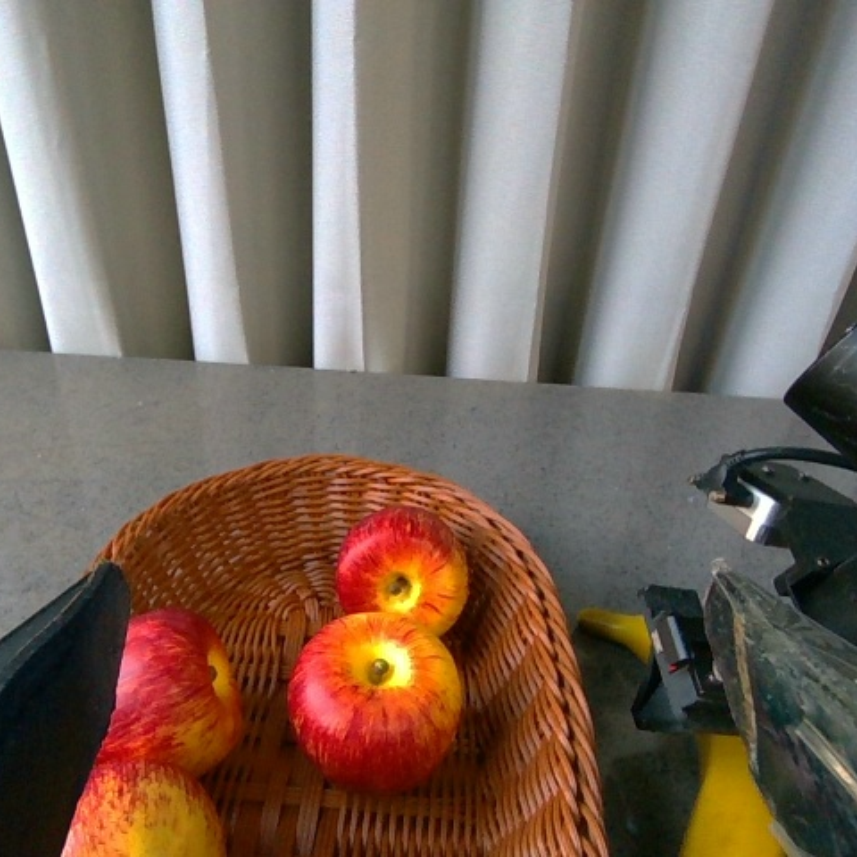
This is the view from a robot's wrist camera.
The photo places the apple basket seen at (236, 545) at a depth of 0.425m.
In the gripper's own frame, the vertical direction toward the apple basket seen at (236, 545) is down.
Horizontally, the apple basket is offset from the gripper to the left.
